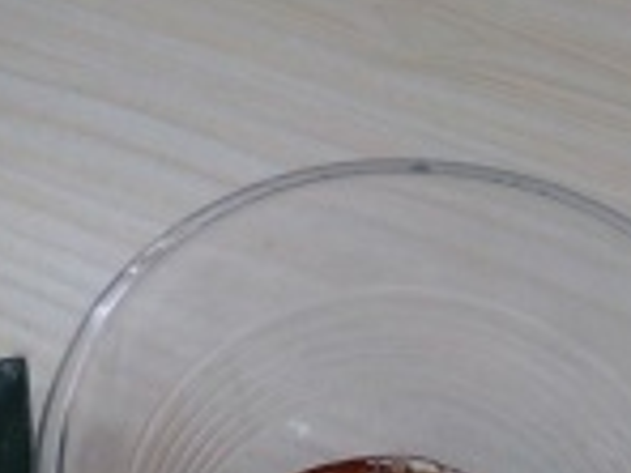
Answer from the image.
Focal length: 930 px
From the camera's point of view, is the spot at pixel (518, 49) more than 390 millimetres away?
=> no
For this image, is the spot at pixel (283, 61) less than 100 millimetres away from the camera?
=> no
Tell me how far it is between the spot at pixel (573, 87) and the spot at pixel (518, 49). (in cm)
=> approximately 1.9 centimetres
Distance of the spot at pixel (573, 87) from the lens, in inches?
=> approximately 9.7 inches
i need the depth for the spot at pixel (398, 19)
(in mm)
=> approximately 263 millimetres
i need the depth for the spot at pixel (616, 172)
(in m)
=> approximately 0.227 metres
